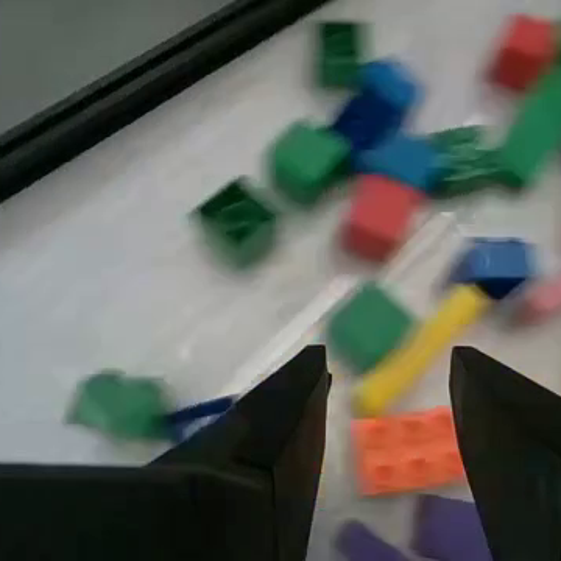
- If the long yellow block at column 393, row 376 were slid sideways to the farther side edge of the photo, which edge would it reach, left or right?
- Left
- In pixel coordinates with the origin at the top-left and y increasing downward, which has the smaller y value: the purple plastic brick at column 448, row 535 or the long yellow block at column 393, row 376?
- The long yellow block
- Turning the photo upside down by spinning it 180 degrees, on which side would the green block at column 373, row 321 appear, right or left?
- Left
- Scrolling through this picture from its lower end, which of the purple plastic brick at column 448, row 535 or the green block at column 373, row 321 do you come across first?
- The purple plastic brick
